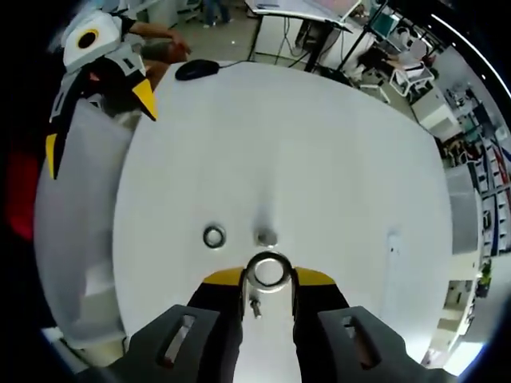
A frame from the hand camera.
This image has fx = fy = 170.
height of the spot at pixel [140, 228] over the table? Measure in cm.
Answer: ~0.0 cm.
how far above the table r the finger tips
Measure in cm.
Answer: ~12.9 cm.
